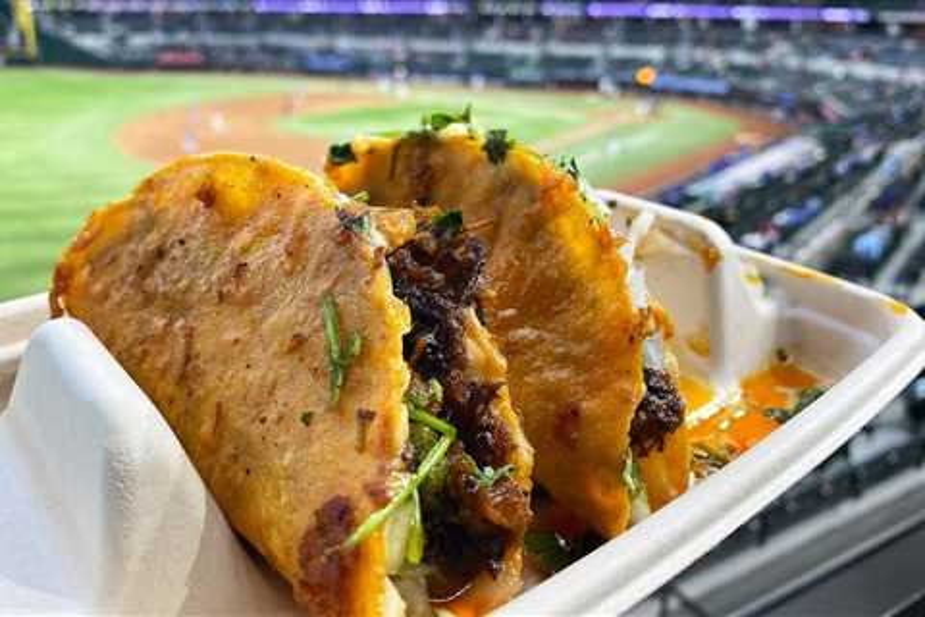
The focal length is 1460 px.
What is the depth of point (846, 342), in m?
0.445
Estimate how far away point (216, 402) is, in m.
0.331
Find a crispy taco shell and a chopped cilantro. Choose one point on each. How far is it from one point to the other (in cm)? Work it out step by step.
Crispy taco shell: at (534, 299), depth ~ 36.3 cm
Chopped cilantro: at (401, 492), depth ~ 28.6 cm
Difference in the image plane ~ 4.9 cm
Depth difference = 36.3 - 28.6 = 7.7 cm
Total distance = sqrt(difference in the image plane**2 + depth difference**2) = sqrt(4.9**2 + 7.7**2) = 9.1 cm
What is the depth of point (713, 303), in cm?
47.1
